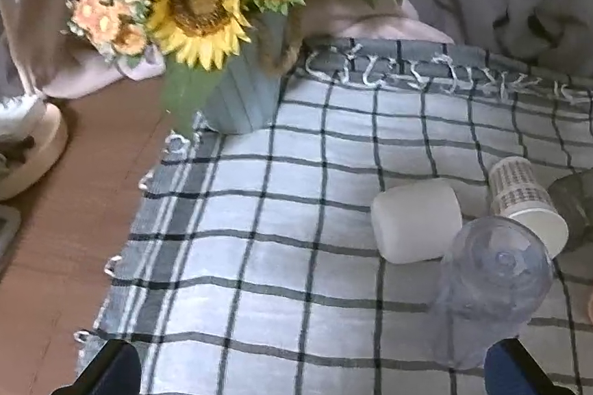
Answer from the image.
teleop here, will the white cup located at column 417, row 221 fit between the pads at 7 inches open? (yes/no) Yes
Estimate the distance that separates the sunflower vase located at column 242, row 87 and the patterned paper cup located at column 526, row 204. (in inches) Approximately 12.0 inches
Could you estimate how far the sunflower vase is from the camera in inches? Approximately 16.9 inches
How long would a straight line from the checked cloth located at column 290, row 375 to the white cup located at column 417, row 221 be in inches? Approximately 6.2 inches
